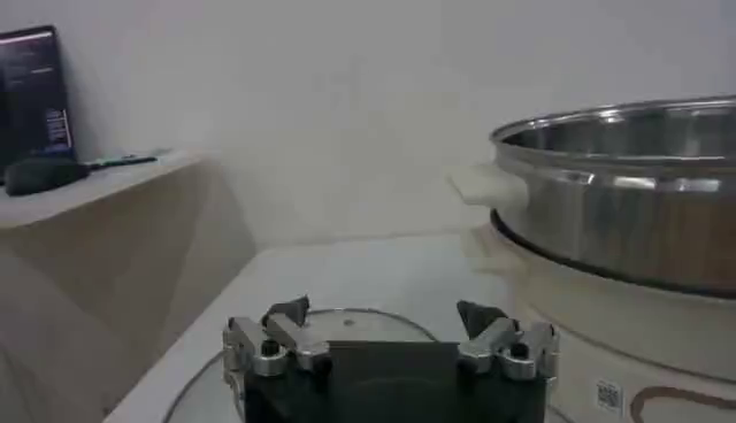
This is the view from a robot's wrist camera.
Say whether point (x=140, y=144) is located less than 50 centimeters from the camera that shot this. Nope.
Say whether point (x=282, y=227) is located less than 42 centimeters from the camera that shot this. Nope.
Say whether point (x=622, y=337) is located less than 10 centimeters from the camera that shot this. Nope.
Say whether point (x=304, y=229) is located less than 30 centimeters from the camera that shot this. Nope.
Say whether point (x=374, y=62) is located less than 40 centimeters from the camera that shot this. Nope.
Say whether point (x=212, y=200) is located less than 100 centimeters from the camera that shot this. Yep.
